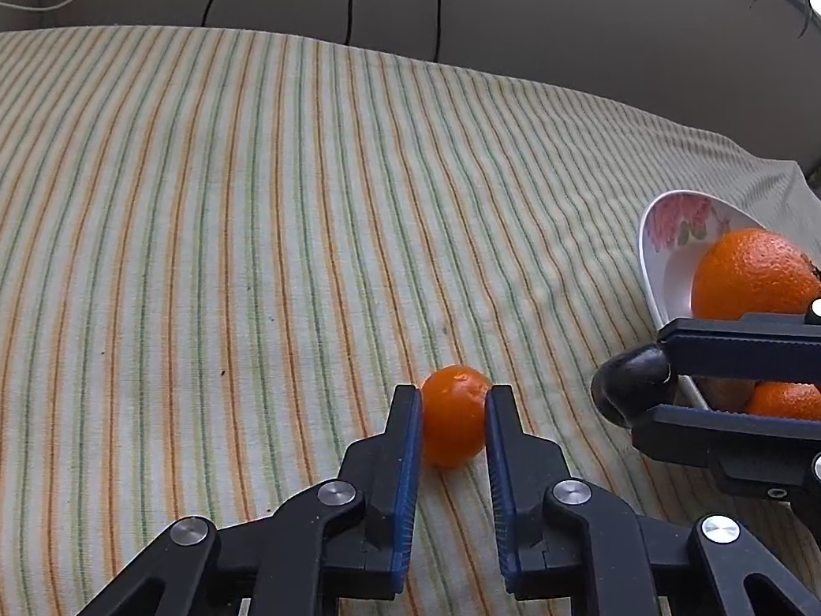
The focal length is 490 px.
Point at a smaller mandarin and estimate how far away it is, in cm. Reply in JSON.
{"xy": [452, 393], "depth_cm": 12.6}
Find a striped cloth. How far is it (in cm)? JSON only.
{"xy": [176, 261], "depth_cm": 14.3}
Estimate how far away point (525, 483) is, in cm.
8.5
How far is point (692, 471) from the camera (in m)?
0.161
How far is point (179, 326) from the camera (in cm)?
13.1
